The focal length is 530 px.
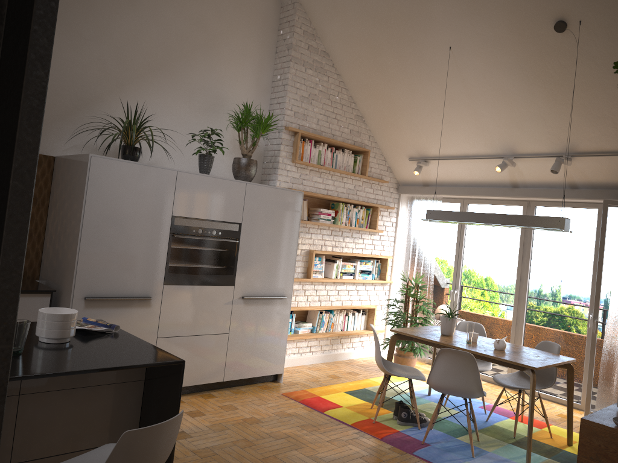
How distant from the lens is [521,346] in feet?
16.1

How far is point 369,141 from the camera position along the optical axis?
7.05 metres

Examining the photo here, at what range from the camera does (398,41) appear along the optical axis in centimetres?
574

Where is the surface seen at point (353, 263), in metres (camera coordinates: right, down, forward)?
(0.59, 0.72, 7.00)

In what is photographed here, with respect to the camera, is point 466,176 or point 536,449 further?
point 466,176

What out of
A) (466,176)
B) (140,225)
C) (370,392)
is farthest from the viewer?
(466,176)

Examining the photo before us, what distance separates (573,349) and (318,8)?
15.6ft

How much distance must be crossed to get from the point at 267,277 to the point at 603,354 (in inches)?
135

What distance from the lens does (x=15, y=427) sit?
7.81 feet

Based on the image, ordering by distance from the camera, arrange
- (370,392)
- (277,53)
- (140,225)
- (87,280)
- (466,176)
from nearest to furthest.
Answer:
(87,280) < (140,225) < (370,392) < (277,53) < (466,176)

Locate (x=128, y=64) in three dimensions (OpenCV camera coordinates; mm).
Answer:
(-1713, -1372, 5068)

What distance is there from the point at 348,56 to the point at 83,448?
5.01m

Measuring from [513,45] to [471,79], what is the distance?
0.63 metres

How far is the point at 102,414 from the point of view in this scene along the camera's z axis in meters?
2.65

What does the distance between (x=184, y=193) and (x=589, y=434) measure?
3.50 metres

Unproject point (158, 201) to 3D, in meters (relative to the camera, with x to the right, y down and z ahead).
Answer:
(-1.27, -0.06, 4.49)

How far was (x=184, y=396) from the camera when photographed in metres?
4.79

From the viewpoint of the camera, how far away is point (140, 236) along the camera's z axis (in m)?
4.40

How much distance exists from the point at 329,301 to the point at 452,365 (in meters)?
2.68

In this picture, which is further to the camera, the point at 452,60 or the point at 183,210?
the point at 452,60

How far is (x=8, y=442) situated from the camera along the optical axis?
2.36m

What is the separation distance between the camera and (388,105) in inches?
257

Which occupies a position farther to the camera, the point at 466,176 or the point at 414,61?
the point at 466,176
